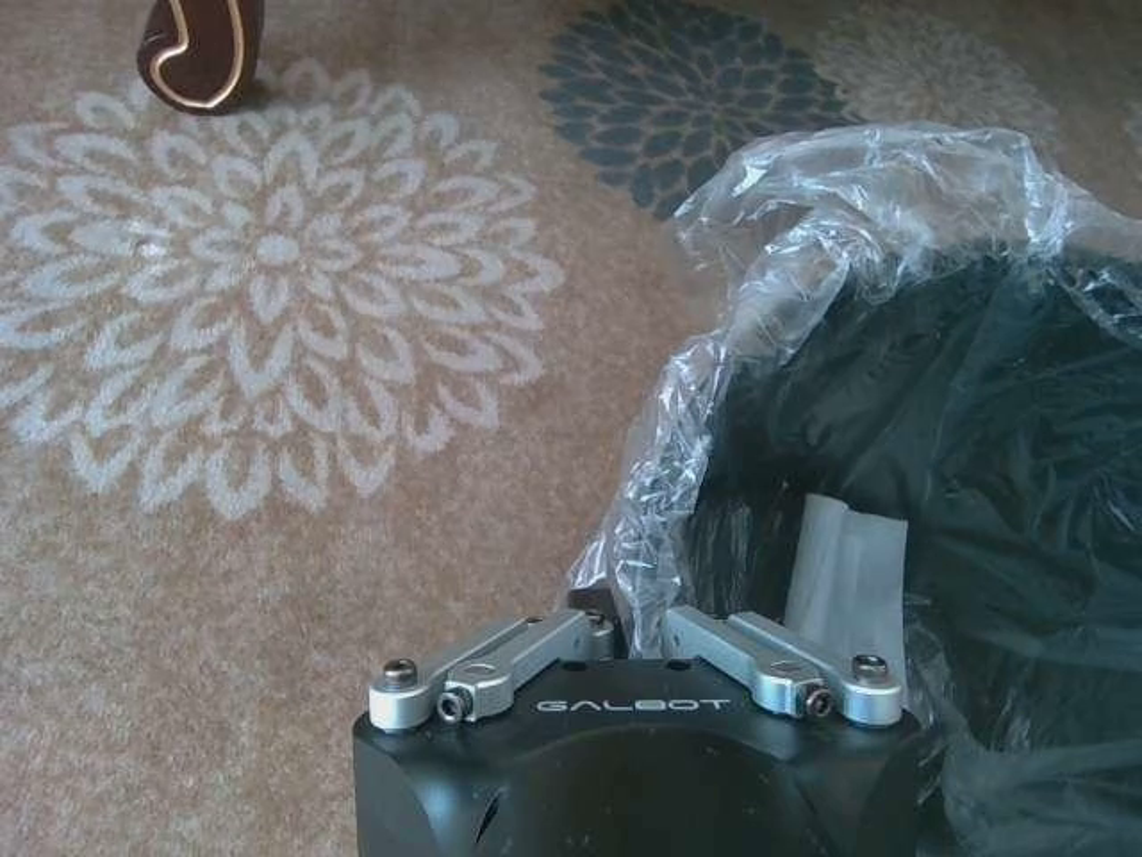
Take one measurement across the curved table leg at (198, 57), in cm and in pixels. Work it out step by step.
Real span ≈ 9.1 cm
Edges: (138, 57), (256, 57)
Apparent span = 256 − 138 = 118 px
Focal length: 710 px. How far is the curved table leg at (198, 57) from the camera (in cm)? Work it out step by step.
Depth = focal length × real span / apparent span = 710 × 9.1 / 118 = 54.8 cm
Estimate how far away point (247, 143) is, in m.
0.591
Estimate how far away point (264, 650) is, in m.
0.424
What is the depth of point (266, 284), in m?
0.536
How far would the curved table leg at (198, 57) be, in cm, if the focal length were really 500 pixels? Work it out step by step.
Depth = focal length × real span / apparent span = 500 × 9.1 / 118 = 38.6 cm
